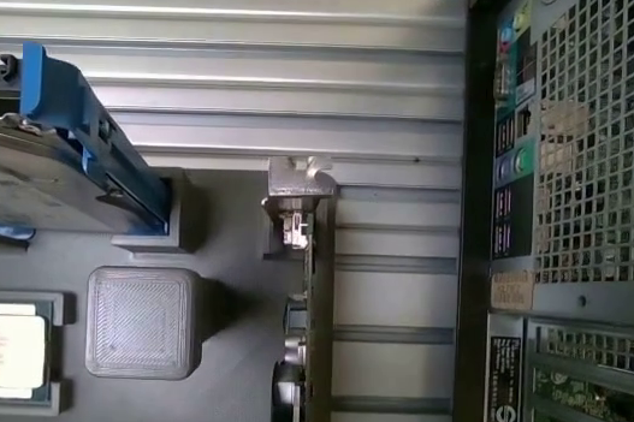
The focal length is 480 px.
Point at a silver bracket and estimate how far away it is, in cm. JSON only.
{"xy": [300, 200], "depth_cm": 14.6}
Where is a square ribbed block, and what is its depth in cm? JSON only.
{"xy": [143, 322], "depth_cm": 11.7}
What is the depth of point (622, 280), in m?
0.156
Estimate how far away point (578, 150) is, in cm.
18.0
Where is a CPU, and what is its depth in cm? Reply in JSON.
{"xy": [4, 350], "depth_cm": 23.9}
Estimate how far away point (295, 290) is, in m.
0.256
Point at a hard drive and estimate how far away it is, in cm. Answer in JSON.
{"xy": [11, 164], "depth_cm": 13.3}
